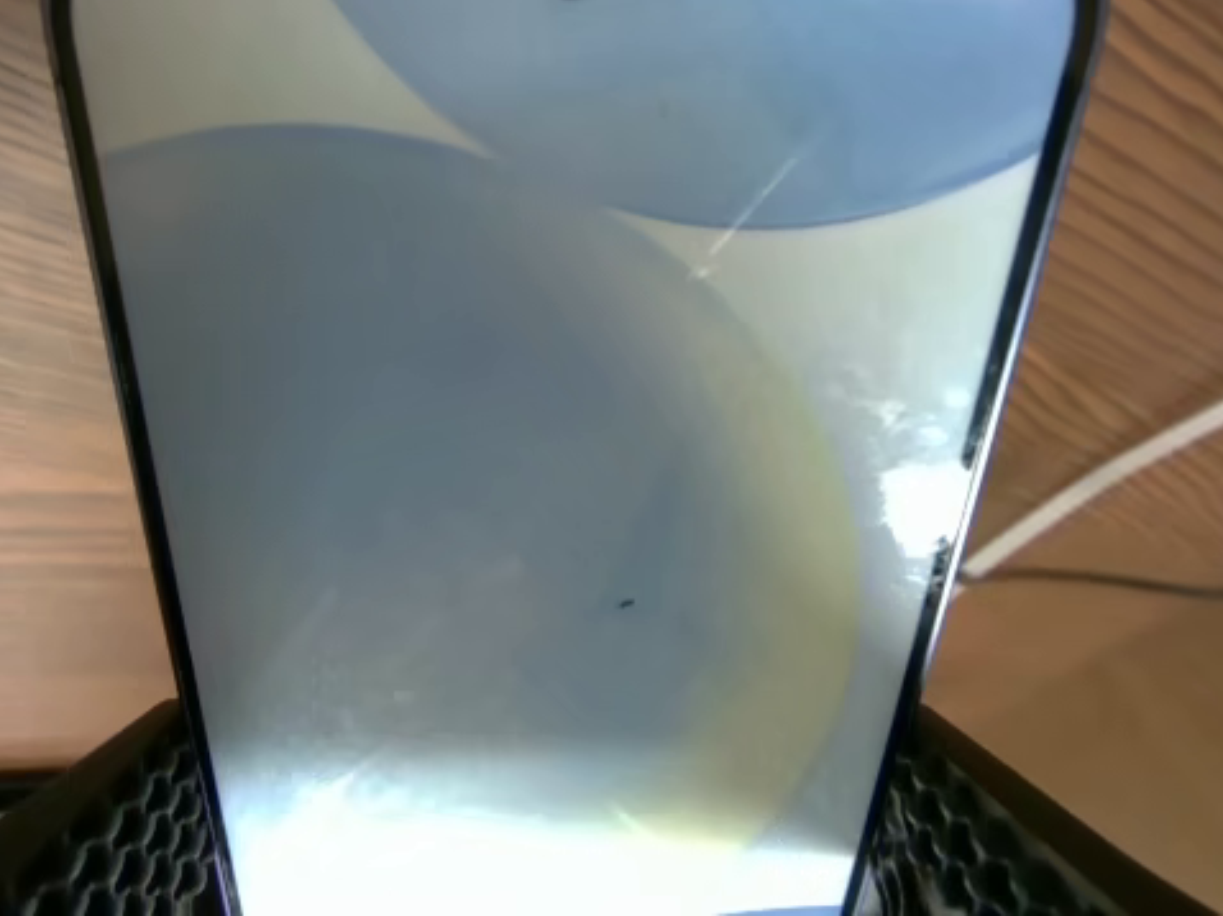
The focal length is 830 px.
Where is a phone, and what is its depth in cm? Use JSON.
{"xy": [564, 259], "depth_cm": 6.5}
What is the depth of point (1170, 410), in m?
0.429
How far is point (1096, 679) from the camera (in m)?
0.808
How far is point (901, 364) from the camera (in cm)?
6.8
